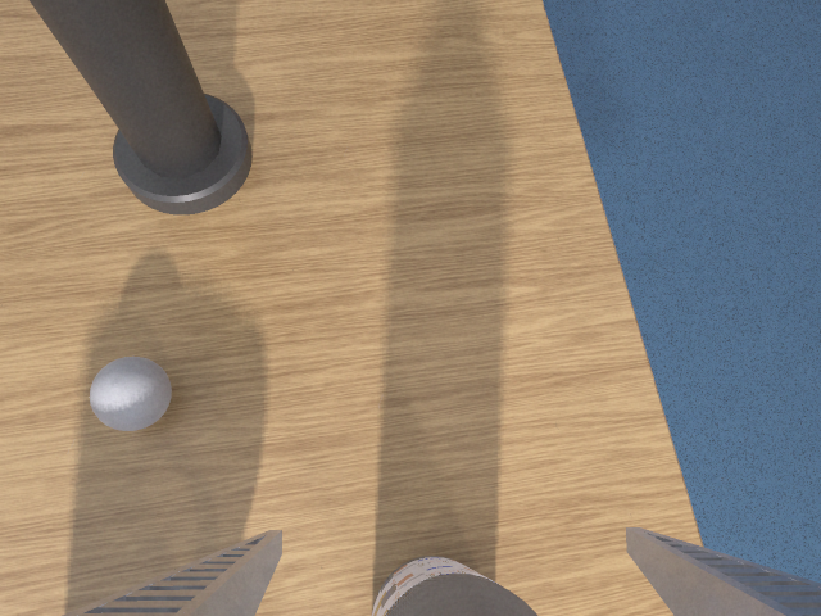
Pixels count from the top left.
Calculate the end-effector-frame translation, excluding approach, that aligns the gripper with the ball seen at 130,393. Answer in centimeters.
Left by 16.5 cm, then up by 2.0 cm.

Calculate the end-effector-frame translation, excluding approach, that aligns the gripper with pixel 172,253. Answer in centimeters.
Left by 17.1 cm, then up by 10.7 cm.

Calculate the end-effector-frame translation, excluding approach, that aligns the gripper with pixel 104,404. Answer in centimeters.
Left by 17.8 cm, then up by 1.4 cm.

